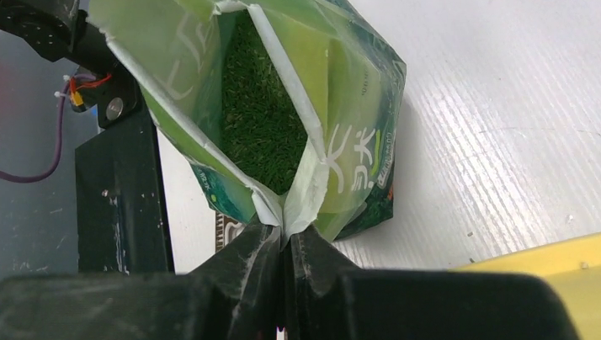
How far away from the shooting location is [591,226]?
0.23 m

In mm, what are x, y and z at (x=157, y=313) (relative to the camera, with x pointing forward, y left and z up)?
(32, 13, -13)

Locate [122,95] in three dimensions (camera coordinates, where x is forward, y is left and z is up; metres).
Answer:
(0.448, 0.225, 0.094)

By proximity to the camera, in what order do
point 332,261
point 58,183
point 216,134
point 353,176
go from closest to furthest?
point 332,261 → point 216,134 → point 353,176 → point 58,183

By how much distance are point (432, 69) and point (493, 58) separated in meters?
0.04

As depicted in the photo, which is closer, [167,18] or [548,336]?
[548,336]

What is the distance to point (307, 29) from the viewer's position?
0.381 ft

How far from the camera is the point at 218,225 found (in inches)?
13.39

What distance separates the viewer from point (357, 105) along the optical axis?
0.14m

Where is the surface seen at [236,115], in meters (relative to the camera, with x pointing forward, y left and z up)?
(0.134, 0.024, 0.020)

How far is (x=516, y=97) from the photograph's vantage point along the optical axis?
0.858ft

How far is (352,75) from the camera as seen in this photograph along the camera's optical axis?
136 mm

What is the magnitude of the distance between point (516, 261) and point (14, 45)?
81.9cm

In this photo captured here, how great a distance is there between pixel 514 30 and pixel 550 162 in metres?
0.10

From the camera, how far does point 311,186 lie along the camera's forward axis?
11.8cm

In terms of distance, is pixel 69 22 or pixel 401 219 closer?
pixel 401 219

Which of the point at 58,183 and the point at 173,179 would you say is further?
the point at 58,183

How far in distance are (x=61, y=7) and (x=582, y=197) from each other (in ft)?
1.61

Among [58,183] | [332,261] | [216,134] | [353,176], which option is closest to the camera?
[332,261]

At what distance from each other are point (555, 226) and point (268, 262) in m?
0.22

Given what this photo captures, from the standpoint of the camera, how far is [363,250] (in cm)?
28.2

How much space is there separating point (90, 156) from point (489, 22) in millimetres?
460

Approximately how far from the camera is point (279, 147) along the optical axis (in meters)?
0.14
